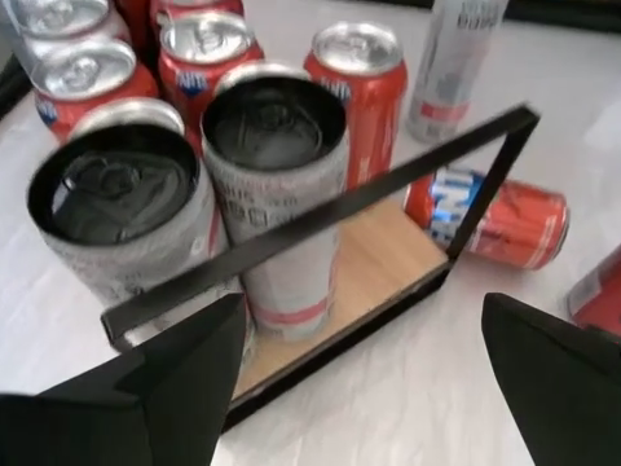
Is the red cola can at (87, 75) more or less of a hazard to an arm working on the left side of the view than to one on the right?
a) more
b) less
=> a) more
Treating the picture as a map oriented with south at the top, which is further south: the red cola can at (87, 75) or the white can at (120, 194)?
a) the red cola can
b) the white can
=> a) the red cola can
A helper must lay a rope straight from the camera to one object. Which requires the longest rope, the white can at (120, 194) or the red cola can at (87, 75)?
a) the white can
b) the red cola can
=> b) the red cola can
